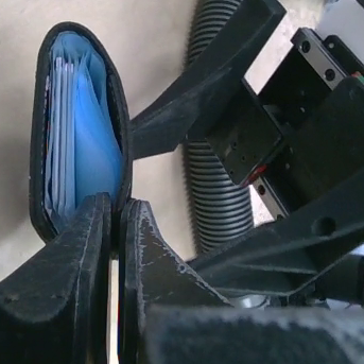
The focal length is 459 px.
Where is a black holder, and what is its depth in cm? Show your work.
Pixel: (38, 151)
Opposite edges: (32, 132), (127, 132)
Size in the image = 127 - 32 = 95 px
Actual size ≈ 3.2 cm
Depth = focal length · actual size / size in the image = 459 · 3.2 / 95 = 15.5 cm
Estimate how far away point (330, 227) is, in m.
0.192
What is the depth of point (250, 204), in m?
0.366
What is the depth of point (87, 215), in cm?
12.0
